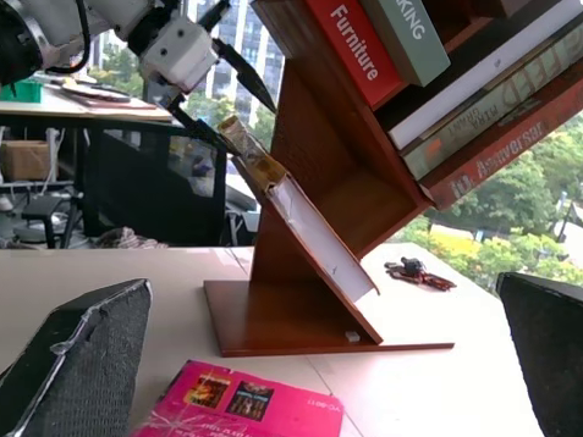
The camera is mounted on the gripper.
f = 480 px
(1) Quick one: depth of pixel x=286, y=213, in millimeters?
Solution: Approximately 449 mm
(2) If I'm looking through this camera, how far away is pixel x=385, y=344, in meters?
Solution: Approximately 0.567 m
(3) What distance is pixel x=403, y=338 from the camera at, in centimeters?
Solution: Approximately 59.4 cm
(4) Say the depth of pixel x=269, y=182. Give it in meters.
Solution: Approximately 0.435 m
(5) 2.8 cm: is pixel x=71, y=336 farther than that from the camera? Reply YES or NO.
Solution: YES
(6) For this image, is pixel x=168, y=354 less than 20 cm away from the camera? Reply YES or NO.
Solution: NO
